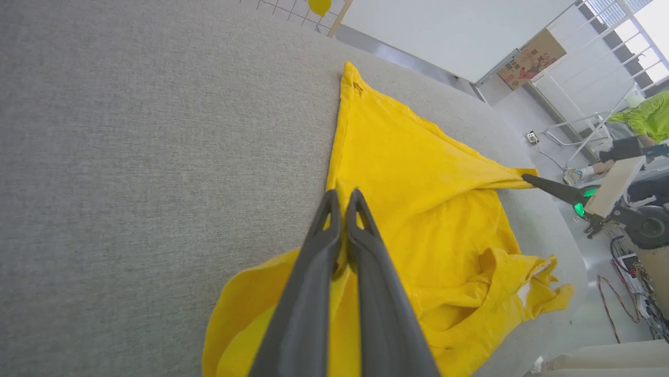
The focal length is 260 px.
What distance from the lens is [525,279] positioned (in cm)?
26.4

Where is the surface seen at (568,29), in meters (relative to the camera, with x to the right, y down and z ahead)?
(2.479, -1.586, 2.551)

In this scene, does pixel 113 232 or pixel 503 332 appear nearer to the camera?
pixel 113 232

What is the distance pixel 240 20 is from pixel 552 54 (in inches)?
115.43

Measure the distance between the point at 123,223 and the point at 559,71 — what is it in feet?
12.85

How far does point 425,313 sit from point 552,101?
12.335 feet

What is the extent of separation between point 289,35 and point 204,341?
1.038 ft

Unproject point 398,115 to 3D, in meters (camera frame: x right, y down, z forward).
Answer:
(0.081, -0.080, 0.320)

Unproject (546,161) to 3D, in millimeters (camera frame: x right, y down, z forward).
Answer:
(1704, -146, 1992)

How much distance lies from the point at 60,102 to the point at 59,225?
0.08 metres

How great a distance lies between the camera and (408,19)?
109.5 centimetres

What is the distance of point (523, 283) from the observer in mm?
263

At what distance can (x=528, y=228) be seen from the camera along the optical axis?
39.7 cm

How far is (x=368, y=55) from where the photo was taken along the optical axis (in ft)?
1.31

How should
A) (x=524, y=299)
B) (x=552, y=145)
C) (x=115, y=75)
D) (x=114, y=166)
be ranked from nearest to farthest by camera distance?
(x=114, y=166)
(x=115, y=75)
(x=524, y=299)
(x=552, y=145)

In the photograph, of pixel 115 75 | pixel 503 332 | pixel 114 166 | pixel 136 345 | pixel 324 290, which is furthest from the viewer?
pixel 503 332

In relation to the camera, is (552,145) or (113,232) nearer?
(113,232)

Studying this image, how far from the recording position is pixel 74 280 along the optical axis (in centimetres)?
11.7

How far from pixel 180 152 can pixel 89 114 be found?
0.06 meters

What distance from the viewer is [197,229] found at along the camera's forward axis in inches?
6.07

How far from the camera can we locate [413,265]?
226 millimetres

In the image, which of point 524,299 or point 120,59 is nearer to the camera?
point 120,59

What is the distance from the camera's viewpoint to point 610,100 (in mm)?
2580
